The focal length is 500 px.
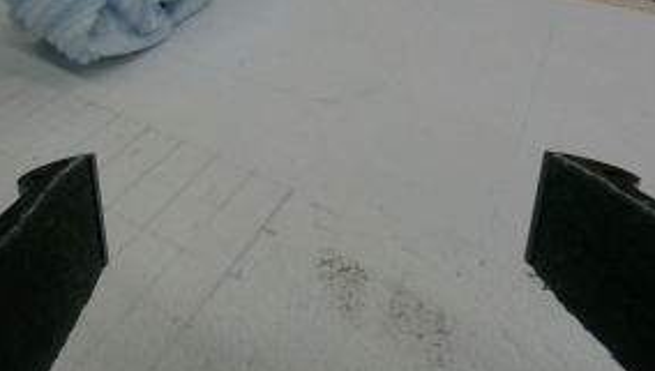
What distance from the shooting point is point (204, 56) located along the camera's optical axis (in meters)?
0.275

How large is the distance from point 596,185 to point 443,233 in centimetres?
11.2

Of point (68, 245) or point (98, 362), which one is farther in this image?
point (98, 362)

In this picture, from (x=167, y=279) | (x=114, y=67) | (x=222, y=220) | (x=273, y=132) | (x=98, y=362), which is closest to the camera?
(x=98, y=362)

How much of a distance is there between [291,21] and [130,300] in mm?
208

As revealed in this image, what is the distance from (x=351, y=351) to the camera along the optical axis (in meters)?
0.161

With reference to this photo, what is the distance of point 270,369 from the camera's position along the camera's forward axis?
0.503 ft

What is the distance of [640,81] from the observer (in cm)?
28.5

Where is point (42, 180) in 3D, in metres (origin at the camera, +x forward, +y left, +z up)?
(0.079, 0.048, 0.001)

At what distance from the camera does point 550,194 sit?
0.326 feet

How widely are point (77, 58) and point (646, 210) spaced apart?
0.835 ft

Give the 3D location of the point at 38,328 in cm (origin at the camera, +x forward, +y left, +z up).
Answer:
(7.0, 4.3, -2.1)

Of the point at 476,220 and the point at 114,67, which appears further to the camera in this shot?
the point at 114,67

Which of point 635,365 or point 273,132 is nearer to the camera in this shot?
point 635,365

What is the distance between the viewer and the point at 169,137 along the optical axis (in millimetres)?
225

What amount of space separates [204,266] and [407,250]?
0.074 metres

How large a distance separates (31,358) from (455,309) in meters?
0.137

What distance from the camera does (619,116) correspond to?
26.2 cm

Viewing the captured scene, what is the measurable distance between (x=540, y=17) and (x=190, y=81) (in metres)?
0.227

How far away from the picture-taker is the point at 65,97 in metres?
0.239

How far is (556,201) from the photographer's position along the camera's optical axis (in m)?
0.097

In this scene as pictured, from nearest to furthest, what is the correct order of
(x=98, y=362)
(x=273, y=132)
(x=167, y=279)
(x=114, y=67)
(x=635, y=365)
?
(x=635, y=365) < (x=98, y=362) < (x=167, y=279) < (x=273, y=132) < (x=114, y=67)

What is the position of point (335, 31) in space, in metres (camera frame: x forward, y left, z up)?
(0.305, -0.004, 0.095)
